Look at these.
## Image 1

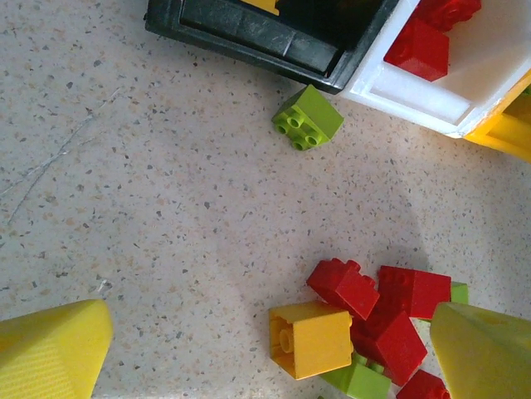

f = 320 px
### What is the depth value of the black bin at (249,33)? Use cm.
Approximately 17 centimetres

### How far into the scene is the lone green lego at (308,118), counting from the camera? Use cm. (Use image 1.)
Approximately 19 centimetres

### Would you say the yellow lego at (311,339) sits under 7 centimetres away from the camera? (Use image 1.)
No

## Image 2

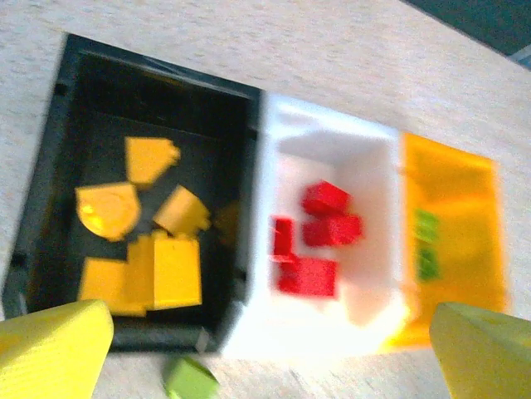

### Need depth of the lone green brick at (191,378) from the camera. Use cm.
Approximately 21 centimetres

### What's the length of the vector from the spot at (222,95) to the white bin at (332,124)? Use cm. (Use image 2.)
Approximately 9 centimetres

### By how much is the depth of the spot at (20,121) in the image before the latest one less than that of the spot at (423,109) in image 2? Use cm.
24 centimetres

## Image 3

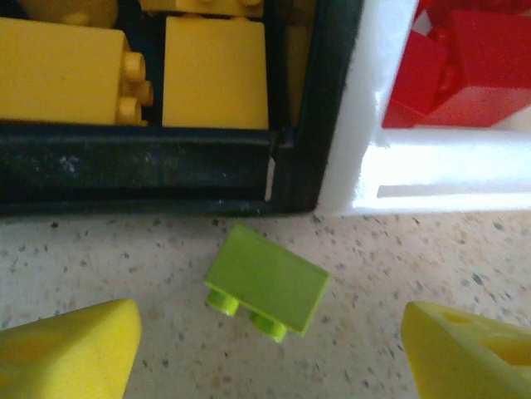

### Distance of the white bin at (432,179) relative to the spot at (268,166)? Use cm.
Approximately 5 centimetres

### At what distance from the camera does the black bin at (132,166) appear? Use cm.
Approximately 9 centimetres

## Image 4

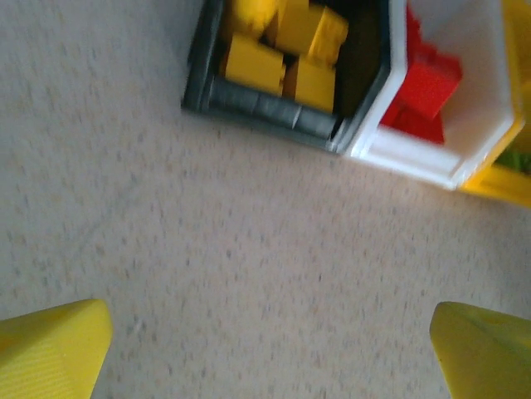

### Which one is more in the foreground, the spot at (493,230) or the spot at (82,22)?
The spot at (82,22)

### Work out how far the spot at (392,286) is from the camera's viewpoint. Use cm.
Approximately 27 centimetres

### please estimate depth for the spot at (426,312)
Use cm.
Approximately 28 centimetres

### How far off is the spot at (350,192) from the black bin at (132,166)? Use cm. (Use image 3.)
Approximately 6 centimetres

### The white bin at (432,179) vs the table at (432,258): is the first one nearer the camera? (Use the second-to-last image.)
Yes

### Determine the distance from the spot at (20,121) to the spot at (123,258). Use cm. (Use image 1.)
Approximately 8 centimetres

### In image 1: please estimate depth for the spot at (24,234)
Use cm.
Approximately 15 centimetres

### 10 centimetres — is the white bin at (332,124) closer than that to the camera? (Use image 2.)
No

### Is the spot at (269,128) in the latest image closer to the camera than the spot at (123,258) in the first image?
No

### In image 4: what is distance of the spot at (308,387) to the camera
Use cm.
Approximately 22 centimetres

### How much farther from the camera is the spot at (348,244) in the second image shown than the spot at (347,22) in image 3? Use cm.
20 centimetres

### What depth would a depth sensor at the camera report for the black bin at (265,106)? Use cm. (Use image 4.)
Approximately 21 centimetres

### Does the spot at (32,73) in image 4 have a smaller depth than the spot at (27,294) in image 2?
No

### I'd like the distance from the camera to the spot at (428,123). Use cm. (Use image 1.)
Approximately 24 centimetres

